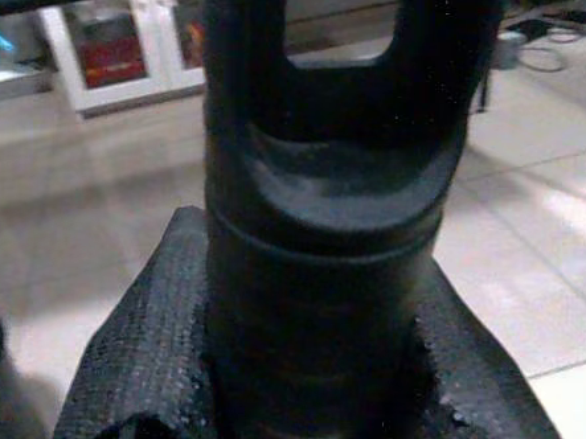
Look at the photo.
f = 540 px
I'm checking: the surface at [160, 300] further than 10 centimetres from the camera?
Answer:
No
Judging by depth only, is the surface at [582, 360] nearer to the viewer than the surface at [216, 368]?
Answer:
No
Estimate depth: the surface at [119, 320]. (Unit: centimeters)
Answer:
6.5 centimetres
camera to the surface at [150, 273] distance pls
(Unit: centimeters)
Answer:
7.2 centimetres
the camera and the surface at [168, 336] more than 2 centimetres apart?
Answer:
Yes
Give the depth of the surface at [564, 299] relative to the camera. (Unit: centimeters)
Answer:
106.0 centimetres
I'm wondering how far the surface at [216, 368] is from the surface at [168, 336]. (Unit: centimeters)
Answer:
0.7 centimetres
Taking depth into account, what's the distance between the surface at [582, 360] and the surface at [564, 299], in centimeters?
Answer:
13.5 centimetres
